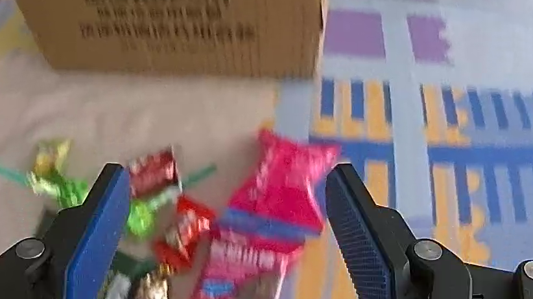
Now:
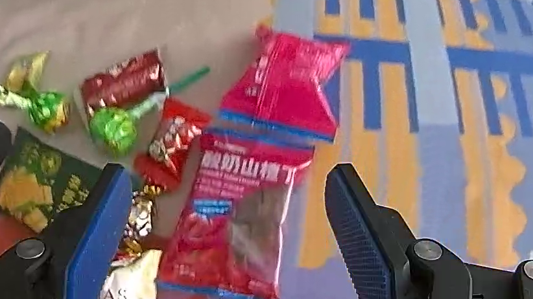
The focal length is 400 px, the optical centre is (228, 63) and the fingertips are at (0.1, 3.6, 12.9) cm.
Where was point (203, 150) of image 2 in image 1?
[211, 240]
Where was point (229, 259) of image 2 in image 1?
out of view
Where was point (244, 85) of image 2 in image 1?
[247, 187]
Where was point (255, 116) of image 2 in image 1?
[255, 213]
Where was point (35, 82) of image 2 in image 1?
[61, 170]
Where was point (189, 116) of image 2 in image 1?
[200, 210]
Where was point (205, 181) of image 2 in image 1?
[213, 267]
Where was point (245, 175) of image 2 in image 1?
[246, 263]
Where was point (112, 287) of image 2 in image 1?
out of view
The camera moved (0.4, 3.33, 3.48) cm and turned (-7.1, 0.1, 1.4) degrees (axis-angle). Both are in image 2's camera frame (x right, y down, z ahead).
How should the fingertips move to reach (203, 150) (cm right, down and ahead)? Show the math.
Match in image 1: (211, 240)
Lens distortion: too large to triangulate
Depth ≈ 19.3 cm
Right of the camera = (x - centre x) * depth / focal length = (203 - 228) * 19.3 / 400 = -1.2 cm
Down from the camera = (y - centre y) * depth / focal length = (150 - 63) * 19.3 / 400 = 4.2 cm
Offset = (right, down, depth) - fingertips = (-1.2, 4.2, 19.3) - (0.1, 3.6, 12.9) = (-1.3, 0.6, 6.4) cm
Between the fingers? no
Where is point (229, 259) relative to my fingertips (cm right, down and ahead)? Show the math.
Match in image 1: out of view, so can't triangulate
Depth ≈ 15.7 cm
Right of the camera ≈ 0.0 cm
Down from the camera ≈ 8.4 cm
Offset = (right, down, depth) - fingertips = (0.0, 8.4, 15.7) - (0.1, 3.6, 12.9) = (-0.1, 4.8, 2.8) cm
Between the fingers? no
